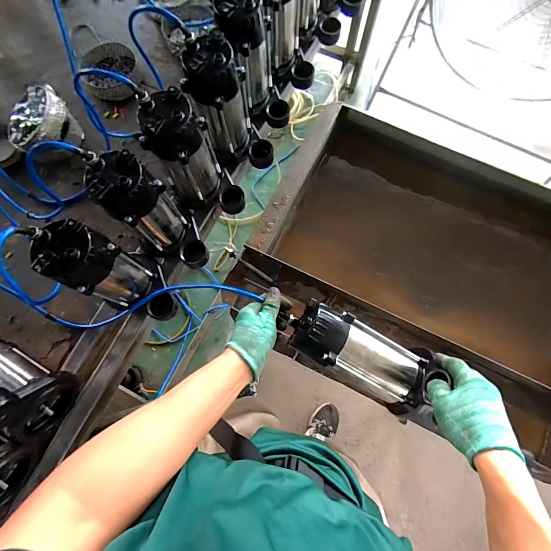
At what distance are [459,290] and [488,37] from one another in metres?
1.098

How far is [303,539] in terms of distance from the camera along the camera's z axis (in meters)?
0.286

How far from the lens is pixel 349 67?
155.3 cm

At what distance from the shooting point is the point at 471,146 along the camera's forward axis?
1.480m

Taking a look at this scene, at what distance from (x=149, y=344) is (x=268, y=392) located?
21.65 inches

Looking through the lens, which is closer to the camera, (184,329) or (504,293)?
(504,293)

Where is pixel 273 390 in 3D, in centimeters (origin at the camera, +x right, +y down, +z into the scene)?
(-1.0, 48.5, 135.2)

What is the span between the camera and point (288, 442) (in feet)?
1.499

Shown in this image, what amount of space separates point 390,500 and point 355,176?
48.92 inches

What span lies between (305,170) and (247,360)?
478 millimetres

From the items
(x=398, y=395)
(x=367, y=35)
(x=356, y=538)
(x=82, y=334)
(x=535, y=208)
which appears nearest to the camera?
(x=356, y=538)

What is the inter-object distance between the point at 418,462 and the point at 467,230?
1.008 metres

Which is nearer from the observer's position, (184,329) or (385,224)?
(385,224)

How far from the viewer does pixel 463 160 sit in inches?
29.89

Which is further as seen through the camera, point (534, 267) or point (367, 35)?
point (367, 35)

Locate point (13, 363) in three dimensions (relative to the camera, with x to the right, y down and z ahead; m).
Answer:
(-0.467, 0.157, 0.570)

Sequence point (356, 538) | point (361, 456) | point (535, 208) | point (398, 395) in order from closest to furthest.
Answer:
point (356, 538)
point (398, 395)
point (535, 208)
point (361, 456)

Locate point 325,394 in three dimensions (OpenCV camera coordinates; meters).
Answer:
(0.209, 0.500, 1.346)

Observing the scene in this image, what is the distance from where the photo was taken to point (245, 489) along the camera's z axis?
358mm

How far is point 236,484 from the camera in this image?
368 mm

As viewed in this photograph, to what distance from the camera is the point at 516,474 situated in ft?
1.137

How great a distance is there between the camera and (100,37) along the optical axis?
2.768 feet

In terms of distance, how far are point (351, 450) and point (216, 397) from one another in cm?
111.3
